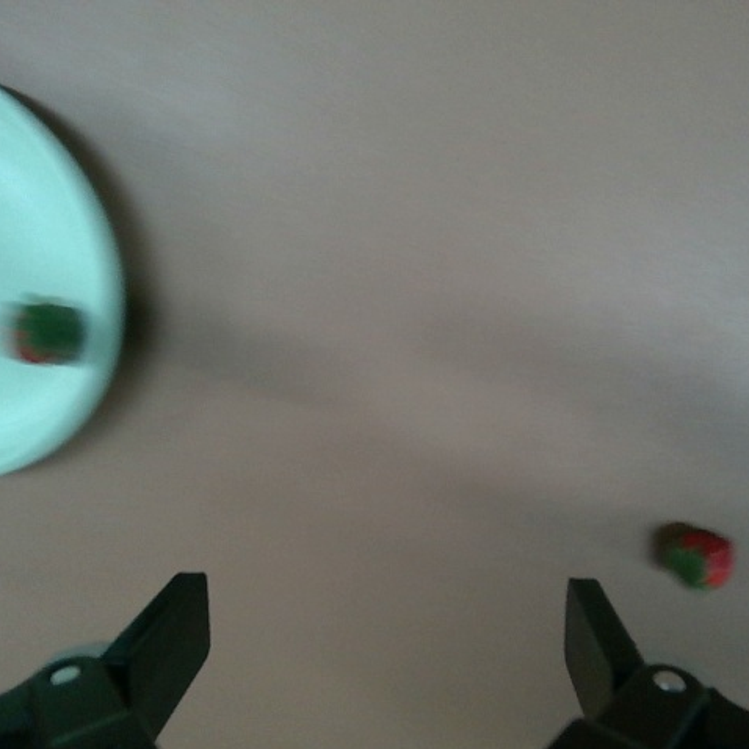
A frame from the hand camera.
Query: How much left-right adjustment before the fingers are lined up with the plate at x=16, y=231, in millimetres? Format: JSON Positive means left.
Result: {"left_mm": 184}
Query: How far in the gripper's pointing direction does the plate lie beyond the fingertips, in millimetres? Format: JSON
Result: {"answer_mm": 131}
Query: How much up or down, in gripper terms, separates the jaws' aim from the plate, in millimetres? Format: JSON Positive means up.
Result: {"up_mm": 123}
